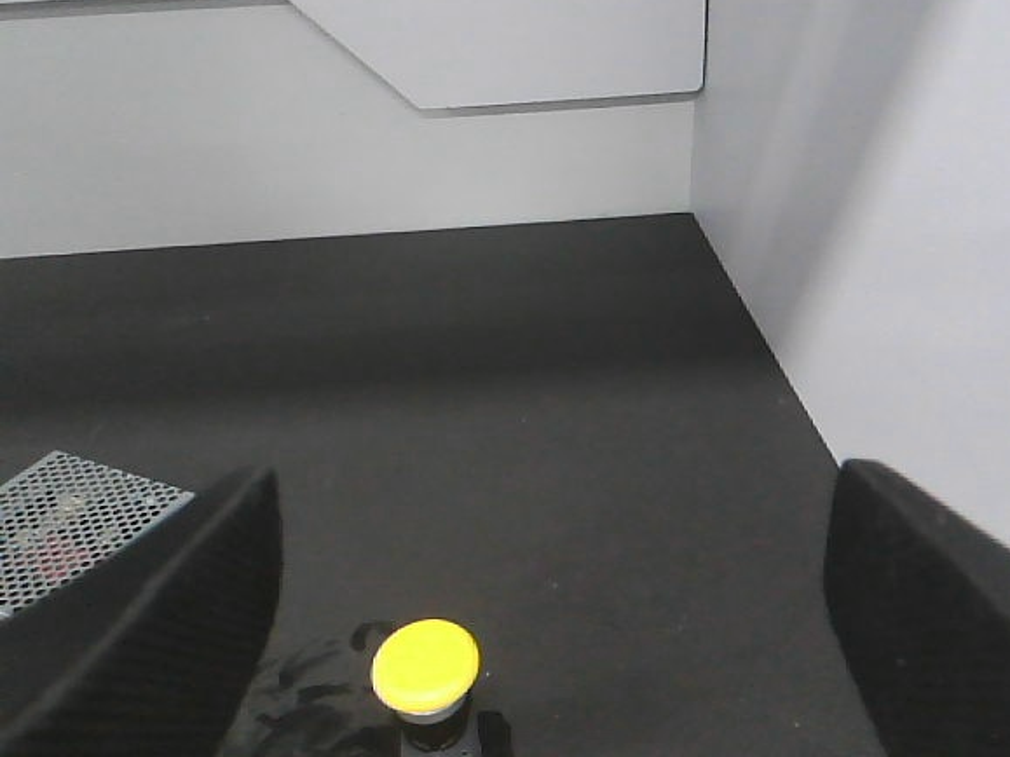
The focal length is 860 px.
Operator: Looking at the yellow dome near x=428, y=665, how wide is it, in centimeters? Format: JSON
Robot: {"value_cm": 3.9}
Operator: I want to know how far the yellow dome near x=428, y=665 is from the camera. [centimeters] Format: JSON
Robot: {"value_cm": 31.2}
